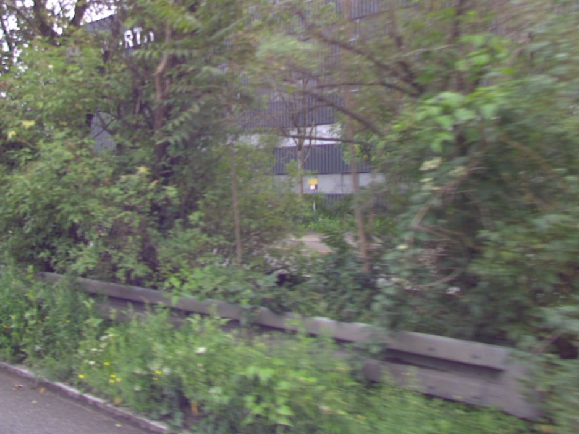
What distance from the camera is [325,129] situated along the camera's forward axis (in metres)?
4.17

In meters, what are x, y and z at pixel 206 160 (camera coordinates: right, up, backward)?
(-0.72, 0.47, -5.24)

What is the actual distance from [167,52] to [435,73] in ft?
6.51

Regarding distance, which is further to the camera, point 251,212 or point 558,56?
point 251,212

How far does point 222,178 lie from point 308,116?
1.06 meters

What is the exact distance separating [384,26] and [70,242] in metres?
3.44

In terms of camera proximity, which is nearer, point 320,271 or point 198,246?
point 198,246

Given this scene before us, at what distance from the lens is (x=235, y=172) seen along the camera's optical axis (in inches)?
192

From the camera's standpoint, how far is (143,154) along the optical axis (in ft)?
16.6

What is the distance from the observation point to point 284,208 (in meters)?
5.82

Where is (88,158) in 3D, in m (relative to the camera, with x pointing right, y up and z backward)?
(-1.82, 0.51, -5.41)

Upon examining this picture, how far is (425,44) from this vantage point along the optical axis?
4049 mm

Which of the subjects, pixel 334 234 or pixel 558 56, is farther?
pixel 334 234

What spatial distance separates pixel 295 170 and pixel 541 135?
328 centimetres

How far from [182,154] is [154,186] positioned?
1.16 feet

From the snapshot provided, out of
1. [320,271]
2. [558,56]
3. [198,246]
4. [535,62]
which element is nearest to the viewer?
[558,56]

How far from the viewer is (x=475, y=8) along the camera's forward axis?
3.60 m

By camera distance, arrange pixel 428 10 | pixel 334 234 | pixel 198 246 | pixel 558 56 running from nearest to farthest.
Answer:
pixel 558 56
pixel 428 10
pixel 198 246
pixel 334 234

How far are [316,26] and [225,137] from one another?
1.43 metres

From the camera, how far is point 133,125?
560 centimetres

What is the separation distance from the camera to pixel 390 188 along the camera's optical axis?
445cm

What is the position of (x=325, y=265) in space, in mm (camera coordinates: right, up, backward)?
(303, -415, -5641)

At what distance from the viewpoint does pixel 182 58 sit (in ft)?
17.7
